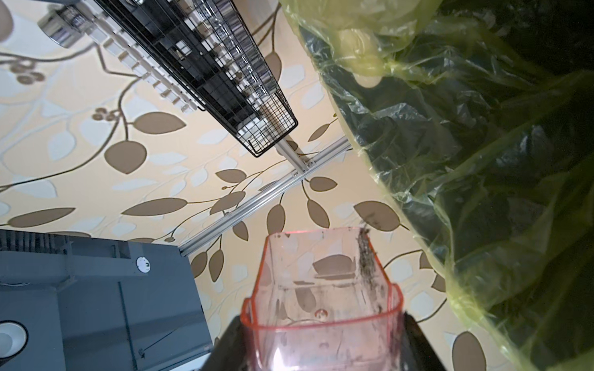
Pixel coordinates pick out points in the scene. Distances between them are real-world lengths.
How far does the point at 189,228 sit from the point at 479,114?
3.184 feet

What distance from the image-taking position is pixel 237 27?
280mm

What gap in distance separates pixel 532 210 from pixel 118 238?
0.962 metres

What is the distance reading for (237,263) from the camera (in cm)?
100.2

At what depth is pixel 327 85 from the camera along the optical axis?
20.1 cm

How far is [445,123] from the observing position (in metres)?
0.171

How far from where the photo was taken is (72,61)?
0.404 metres

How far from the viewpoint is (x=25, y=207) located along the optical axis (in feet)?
1.958

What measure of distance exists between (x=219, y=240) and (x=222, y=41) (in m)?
0.857

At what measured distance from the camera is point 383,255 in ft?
2.643

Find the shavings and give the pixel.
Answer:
[367, 273]

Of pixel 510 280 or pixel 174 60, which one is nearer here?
pixel 510 280

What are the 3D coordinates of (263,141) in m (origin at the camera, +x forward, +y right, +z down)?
(0.436, -0.051, -0.067)

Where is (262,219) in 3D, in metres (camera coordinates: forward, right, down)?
(0.993, -0.117, 0.114)

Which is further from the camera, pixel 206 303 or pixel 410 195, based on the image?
pixel 206 303

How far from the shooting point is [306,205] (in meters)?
0.935

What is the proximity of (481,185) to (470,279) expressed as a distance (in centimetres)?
4.9

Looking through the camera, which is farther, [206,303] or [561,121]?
[206,303]
